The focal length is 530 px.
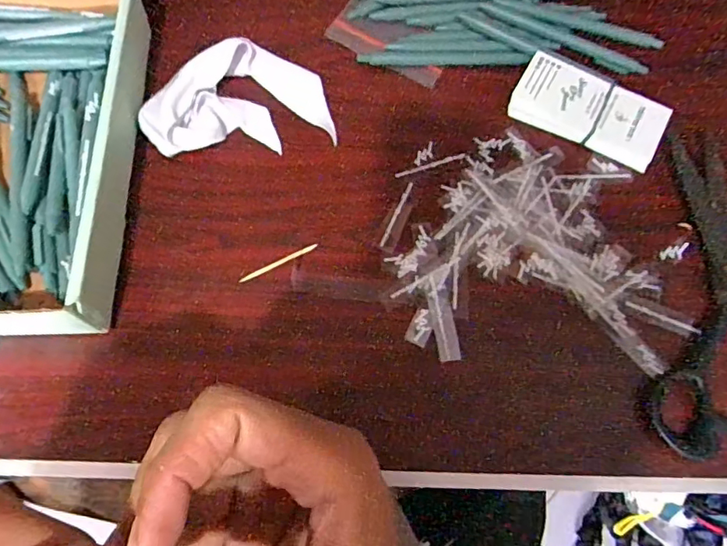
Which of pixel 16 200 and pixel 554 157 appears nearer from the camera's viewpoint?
pixel 16 200

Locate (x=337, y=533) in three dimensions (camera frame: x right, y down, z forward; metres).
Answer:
(-0.008, 0.080, 0.161)

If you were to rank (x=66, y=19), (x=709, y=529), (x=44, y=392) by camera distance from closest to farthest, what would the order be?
(x=44, y=392)
(x=66, y=19)
(x=709, y=529)

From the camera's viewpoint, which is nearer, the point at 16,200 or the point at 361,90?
the point at 16,200

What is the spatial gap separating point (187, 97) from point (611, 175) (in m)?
0.319

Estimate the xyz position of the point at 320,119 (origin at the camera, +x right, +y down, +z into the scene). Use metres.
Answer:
(-0.033, -0.117, 0.401)

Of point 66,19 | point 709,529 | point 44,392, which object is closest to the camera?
point 44,392

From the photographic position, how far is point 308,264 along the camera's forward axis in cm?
36.5

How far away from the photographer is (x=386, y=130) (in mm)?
407

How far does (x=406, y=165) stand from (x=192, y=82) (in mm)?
169

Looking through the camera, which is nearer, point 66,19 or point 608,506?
point 66,19

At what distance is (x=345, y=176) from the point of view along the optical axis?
1.275ft

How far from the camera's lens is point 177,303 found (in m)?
0.347

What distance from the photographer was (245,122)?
0.395m

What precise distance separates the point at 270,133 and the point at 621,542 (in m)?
0.923

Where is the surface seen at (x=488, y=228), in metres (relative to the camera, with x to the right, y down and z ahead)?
(0.089, -0.032, 0.382)

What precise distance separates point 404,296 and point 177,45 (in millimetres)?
260

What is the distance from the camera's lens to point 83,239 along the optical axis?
11.88 inches

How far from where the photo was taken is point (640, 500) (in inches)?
36.25

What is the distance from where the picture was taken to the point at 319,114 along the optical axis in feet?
1.320

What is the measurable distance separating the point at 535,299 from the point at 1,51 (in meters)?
0.431

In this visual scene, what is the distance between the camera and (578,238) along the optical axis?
382mm

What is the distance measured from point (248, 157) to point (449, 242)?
0.161 m
